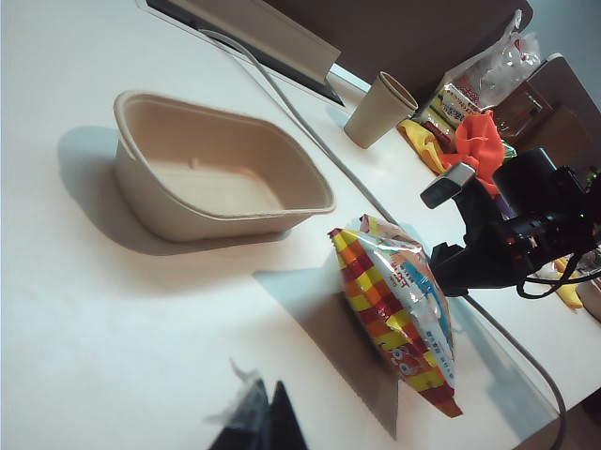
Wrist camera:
What's the depth of pixel (379, 265) in this frame in mm? -> 294mm
Tell me how far into the scene the cup @ (377, 110) sits, measured from the camera. In mm, please. -> 646mm
Okay, pixel (346, 101) versus pixel (77, 158): which one's closer to the camera? -> pixel (77, 158)
Which of pixel (307, 309) and pixel (423, 16) is at the greater distance from the camera? -> pixel (423, 16)
Estimate the distance between the camera and pixel (440, 77). In mm, please. -> 983mm
What distance is pixel (530, 393) from the camera at in mm? -> 487mm
How far is pixel (423, 16) from the cup @ (377, 110) in mm? -> 321mm
